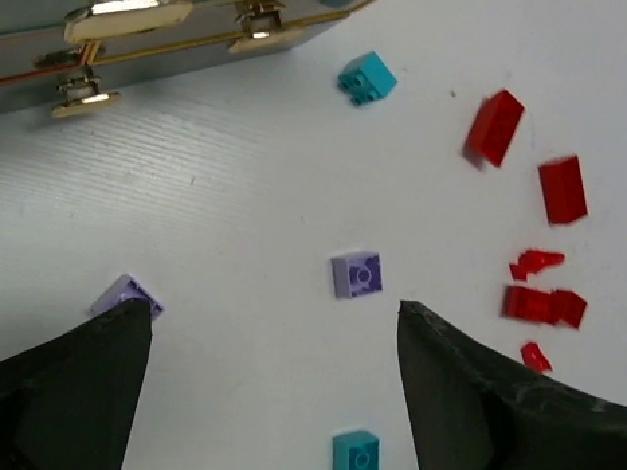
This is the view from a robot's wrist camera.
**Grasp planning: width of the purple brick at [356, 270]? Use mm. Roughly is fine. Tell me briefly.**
My estimate is 38 mm.

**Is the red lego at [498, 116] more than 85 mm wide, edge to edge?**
Nope

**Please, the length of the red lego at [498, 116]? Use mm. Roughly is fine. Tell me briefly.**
Maybe 64 mm.

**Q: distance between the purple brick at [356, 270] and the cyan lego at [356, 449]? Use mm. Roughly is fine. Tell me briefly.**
Roughly 147 mm in a straight line.

